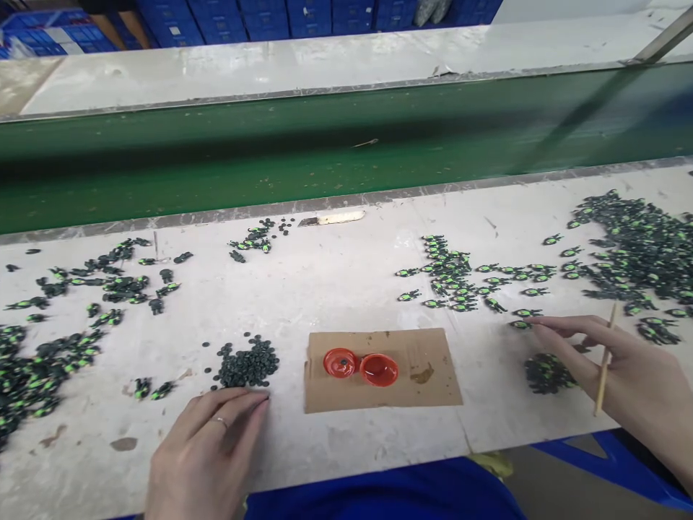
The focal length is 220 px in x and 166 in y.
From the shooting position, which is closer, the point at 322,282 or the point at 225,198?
the point at 322,282

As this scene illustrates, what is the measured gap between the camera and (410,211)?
36.7 centimetres

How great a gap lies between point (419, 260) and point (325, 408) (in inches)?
10.16

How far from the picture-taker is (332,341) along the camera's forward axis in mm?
268

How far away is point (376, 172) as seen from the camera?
415 millimetres

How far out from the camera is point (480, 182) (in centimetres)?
40.6

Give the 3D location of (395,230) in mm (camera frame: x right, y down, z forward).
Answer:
(73, -60, 349)

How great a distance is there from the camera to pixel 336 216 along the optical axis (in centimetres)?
35.0

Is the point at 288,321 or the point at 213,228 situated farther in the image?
the point at 213,228

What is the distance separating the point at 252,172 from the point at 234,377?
416mm

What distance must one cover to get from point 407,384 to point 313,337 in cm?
12.2

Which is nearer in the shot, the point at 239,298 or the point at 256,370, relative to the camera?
the point at 256,370

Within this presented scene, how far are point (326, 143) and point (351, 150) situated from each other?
2.12 inches

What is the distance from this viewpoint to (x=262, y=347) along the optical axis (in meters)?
0.26

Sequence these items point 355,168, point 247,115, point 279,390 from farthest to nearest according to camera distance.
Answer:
point 247,115, point 355,168, point 279,390

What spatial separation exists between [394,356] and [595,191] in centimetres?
48.4

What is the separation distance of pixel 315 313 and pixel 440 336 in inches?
6.08

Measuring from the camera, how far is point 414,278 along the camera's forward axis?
31.2 cm

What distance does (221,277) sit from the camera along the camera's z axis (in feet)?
0.97

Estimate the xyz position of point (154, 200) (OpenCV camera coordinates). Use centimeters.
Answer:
(-32.4, -13.3, 34.9)

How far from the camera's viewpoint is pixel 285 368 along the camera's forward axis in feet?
0.83

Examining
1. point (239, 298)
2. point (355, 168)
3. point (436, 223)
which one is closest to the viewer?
point (239, 298)

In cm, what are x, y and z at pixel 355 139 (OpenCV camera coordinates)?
(1.7, -31.9, 45.2)
